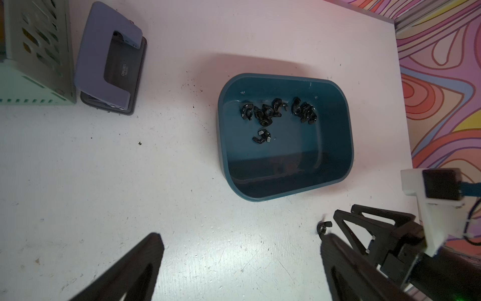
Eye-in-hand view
Q: Does the grey hole punch have to move left or right to be centred horizontally in the picture?
1. right
2. left
A: 1. right
Q: is the robot's hand on the left or right of the dark teal storage box at (306, 159) in this shot?
1. right
2. left
A: 2. left
Q: i need to know: does the dark teal storage box at (306, 159) go farther from the camera or closer to the camera when it's moved to the grey hole punch?
1. closer
2. farther
A: 1. closer
Q: To place the grey hole punch at the dark teal storage box at (306, 159), would a person move it down or up in the picture?
1. down
2. up
A: 1. down
